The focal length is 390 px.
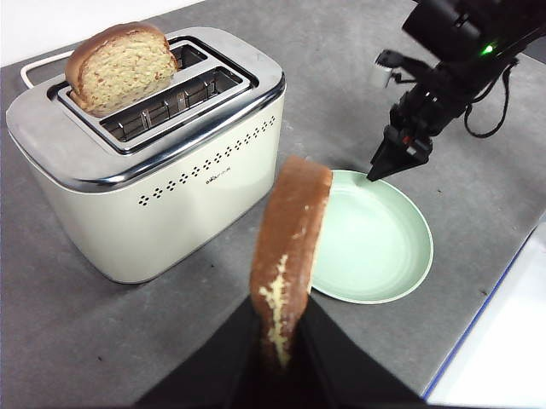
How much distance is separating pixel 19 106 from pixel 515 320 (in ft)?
1.85

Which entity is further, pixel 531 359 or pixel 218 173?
pixel 531 359

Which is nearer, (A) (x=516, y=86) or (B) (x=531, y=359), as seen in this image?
(B) (x=531, y=359)

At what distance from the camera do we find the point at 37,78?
2.128 feet

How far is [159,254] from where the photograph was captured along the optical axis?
40.4 centimetres

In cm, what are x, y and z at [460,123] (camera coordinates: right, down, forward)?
(32.2, -14.5, 69.4)

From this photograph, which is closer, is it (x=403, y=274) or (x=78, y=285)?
(x=78, y=285)

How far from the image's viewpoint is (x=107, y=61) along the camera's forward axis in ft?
1.14

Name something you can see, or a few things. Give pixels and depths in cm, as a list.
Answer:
- bread [286,247]: 9.2 cm

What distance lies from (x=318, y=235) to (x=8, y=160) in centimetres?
58.9

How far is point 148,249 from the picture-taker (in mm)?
385

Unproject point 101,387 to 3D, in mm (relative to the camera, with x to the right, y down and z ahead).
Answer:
(-170, 176, 374)

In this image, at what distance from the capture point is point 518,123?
0.71 metres

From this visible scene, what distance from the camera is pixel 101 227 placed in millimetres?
338

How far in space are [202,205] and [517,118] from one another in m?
0.63

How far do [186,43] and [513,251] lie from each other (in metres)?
0.49

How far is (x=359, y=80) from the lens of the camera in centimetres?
75.0

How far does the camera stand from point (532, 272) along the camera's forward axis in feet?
1.66
